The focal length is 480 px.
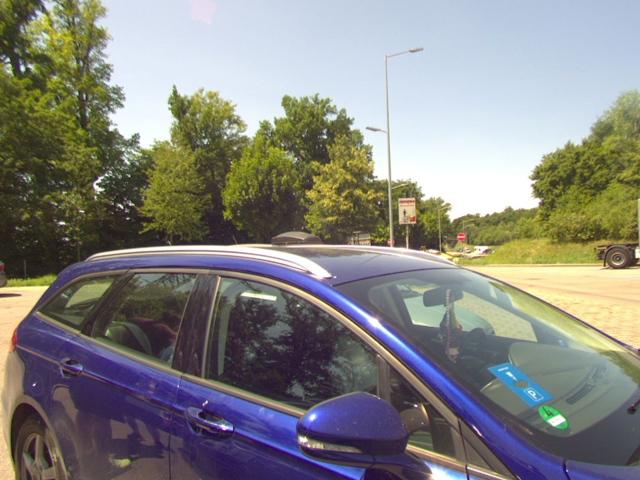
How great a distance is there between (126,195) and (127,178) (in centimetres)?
172

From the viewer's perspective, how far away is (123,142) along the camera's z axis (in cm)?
4302

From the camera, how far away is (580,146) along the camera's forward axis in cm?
4957

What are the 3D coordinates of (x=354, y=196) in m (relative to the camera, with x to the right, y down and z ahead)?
(1.71, -2.13, 23.98)

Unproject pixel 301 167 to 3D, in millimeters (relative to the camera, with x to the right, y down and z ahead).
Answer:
(-2725, -10203, 68967)

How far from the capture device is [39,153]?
88.9ft

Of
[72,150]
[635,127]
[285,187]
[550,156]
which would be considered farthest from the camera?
[550,156]

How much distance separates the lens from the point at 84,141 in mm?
31679

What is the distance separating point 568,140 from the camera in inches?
1895

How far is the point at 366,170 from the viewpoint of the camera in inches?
962

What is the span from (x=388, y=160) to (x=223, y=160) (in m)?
30.1

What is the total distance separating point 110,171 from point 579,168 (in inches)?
1659

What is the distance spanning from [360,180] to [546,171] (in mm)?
31194

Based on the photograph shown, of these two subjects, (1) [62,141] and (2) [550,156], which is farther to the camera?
(2) [550,156]

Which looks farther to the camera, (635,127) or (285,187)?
(635,127)

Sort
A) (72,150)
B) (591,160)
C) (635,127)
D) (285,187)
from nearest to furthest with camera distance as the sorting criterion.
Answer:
1. (72,150)
2. (285,187)
3. (635,127)
4. (591,160)

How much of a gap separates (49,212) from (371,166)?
17.1 meters

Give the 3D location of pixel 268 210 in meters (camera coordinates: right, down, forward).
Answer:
(-3.80, -2.13, 35.08)

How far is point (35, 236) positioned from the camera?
28744mm

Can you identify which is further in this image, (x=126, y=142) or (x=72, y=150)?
(x=126, y=142)

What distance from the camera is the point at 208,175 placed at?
166 ft

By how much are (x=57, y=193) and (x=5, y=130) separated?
415 cm

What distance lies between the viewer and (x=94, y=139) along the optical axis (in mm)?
35564
